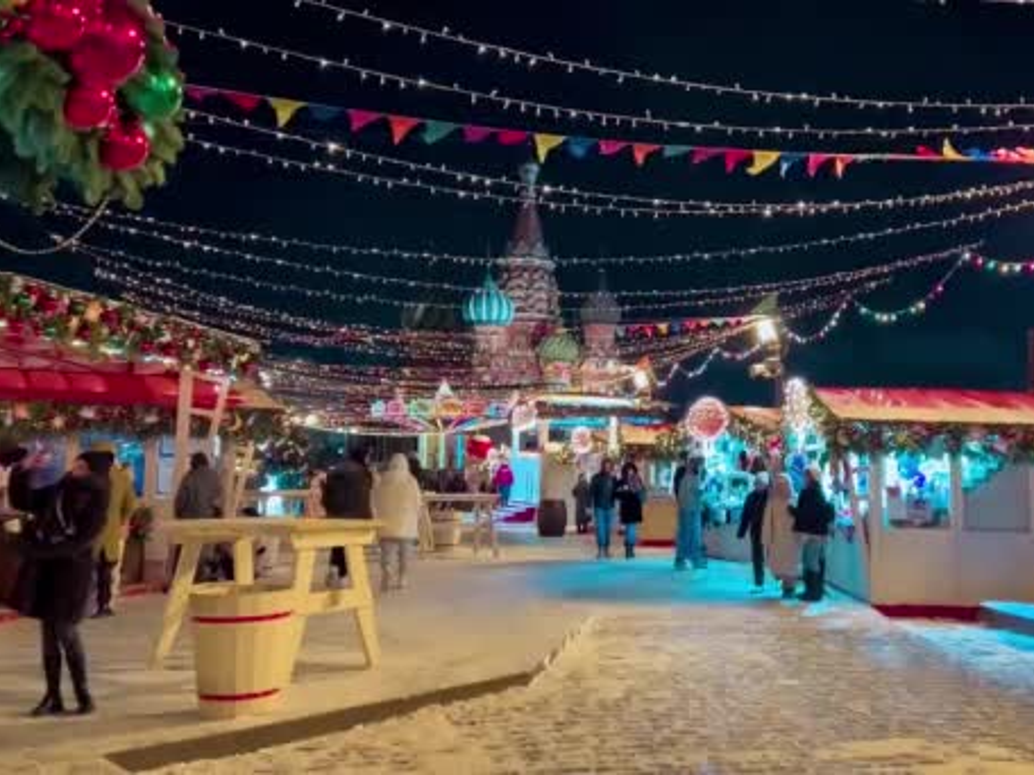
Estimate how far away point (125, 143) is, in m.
4.102
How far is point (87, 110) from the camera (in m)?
3.730
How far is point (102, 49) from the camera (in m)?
3.709
